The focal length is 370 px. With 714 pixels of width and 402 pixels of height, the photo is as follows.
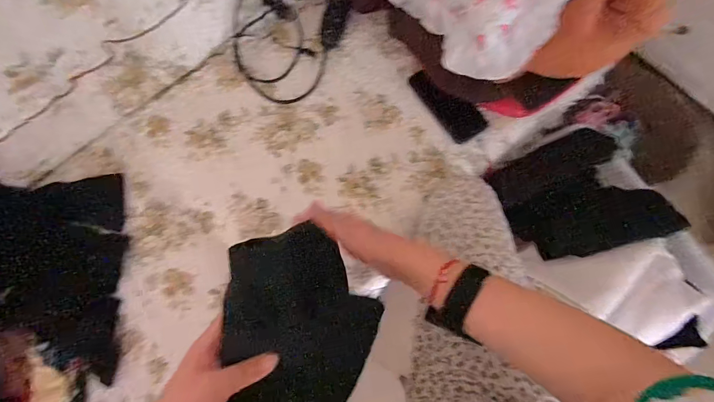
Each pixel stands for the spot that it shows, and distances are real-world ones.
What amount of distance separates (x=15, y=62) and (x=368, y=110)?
531mm

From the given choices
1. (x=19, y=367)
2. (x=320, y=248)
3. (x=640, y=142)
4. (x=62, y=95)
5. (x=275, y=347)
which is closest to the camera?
(x=275, y=347)

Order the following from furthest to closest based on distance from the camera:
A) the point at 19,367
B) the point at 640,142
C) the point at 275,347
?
the point at 640,142
the point at 19,367
the point at 275,347

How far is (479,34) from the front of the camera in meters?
0.556

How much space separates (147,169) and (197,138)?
0.098 meters

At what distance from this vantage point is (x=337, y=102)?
68.2 centimetres

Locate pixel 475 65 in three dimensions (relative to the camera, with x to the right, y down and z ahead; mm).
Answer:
(186, -214, 578)

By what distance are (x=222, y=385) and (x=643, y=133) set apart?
1414 mm

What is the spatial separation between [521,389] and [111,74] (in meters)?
0.748

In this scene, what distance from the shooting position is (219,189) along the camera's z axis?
64.2cm

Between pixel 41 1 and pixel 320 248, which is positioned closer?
pixel 320 248

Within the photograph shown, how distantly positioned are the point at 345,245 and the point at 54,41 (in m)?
0.533

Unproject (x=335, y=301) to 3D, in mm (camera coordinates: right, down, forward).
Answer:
(-22, 102, 375)

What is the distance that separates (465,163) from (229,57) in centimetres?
49.4

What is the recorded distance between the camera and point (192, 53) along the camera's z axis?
67.4 cm

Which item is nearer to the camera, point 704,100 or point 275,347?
point 275,347

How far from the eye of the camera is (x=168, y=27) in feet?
2.035

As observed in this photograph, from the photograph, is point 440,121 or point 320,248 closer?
point 320,248

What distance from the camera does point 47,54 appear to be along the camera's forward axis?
21.23 inches

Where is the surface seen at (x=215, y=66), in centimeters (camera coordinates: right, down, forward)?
(-27.3, -26.0, 70.5)

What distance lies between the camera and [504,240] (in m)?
0.510

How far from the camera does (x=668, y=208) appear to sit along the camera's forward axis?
71.2 centimetres

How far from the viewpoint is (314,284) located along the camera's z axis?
1.220 feet
